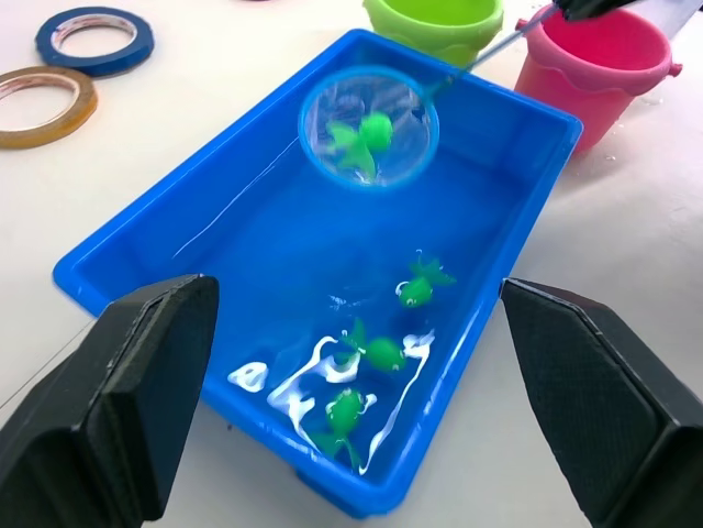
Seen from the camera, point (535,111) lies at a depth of 11.0 inches.
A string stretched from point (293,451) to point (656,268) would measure 11.5 inches.
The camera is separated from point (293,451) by 6.1 inches.
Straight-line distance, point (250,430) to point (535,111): 10.0 inches.
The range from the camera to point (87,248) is 7.6 inches.
